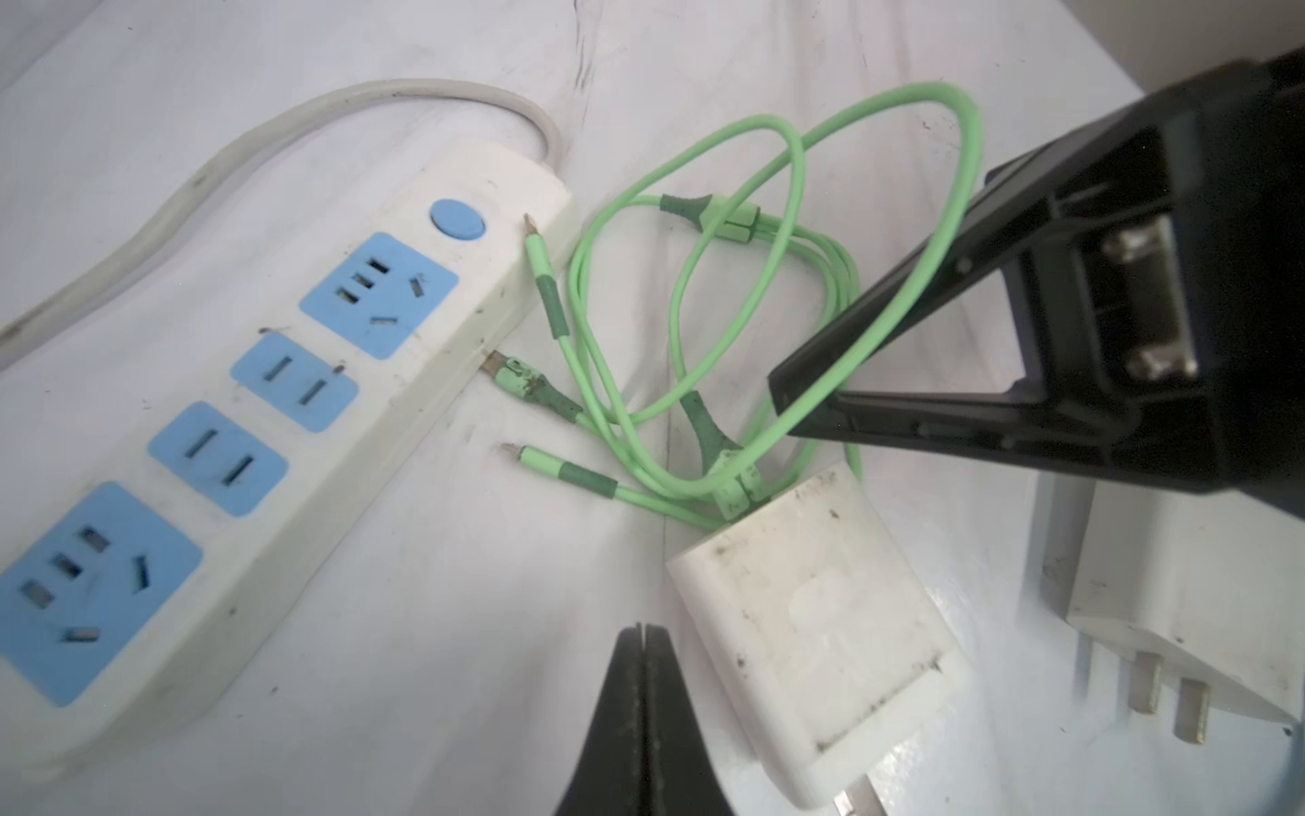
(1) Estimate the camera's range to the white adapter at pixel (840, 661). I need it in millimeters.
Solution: Its depth is about 100 mm.
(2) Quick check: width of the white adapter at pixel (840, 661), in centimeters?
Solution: I'd put it at 5.2 cm.
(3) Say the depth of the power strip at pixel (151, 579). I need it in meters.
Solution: Roughly 0.104 m from the viewpoint.
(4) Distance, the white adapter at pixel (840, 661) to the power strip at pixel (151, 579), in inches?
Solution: Approximately 6.1 in.
